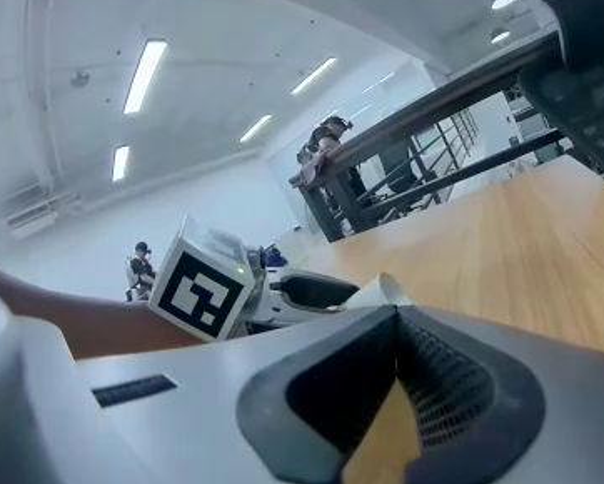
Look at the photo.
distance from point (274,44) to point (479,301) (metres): 5.23
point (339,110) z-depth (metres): 5.40
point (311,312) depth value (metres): 0.25
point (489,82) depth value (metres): 0.39
